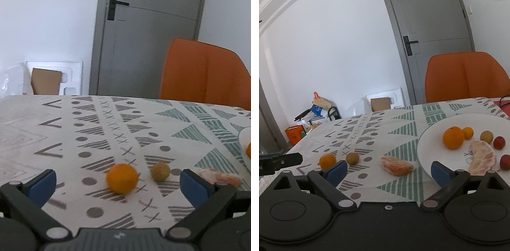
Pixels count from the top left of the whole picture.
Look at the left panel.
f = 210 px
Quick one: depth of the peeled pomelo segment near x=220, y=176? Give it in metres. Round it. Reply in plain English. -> The peeled pomelo segment near x=220, y=176 is at a depth of 0.26 metres.
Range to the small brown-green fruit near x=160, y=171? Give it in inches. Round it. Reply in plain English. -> The camera is separated from the small brown-green fruit near x=160, y=171 by 10 inches.
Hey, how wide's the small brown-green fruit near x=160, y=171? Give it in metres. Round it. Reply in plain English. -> The small brown-green fruit near x=160, y=171 has a width of 0.03 metres.
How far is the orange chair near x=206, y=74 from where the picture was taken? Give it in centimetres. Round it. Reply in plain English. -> From the viewpoint of this photo, the orange chair near x=206, y=74 is 81 centimetres away.
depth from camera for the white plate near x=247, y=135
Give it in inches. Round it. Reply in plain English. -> The white plate near x=247, y=135 has a depth from the camera of 14 inches.
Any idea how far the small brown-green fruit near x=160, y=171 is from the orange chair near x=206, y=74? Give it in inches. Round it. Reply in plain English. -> The straight-line distance between the small brown-green fruit near x=160, y=171 and the orange chair near x=206, y=74 is 27 inches.
